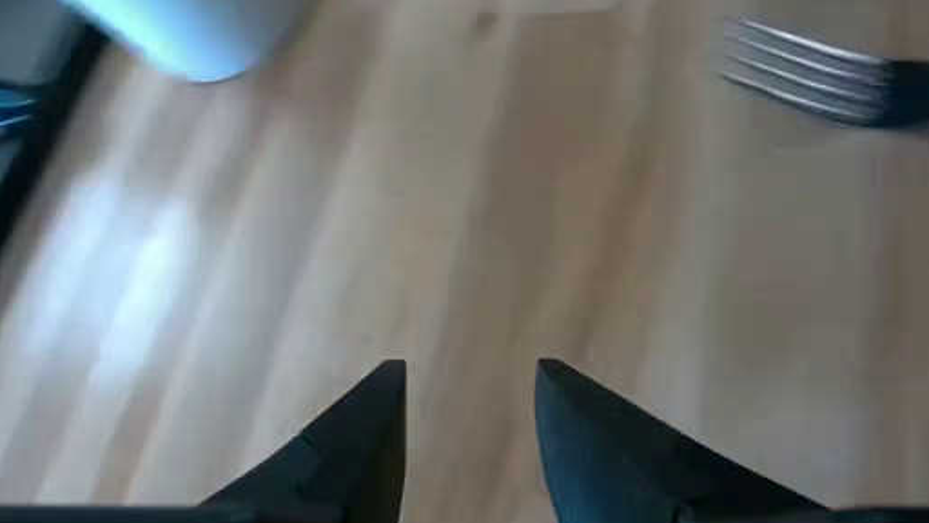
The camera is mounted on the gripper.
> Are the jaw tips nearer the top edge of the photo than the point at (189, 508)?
yes
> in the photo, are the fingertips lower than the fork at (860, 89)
yes
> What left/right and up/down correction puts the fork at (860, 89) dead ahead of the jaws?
11.6 centimetres to the right, then 5.1 centimetres up
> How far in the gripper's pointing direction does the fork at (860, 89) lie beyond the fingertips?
~8.1 centimetres
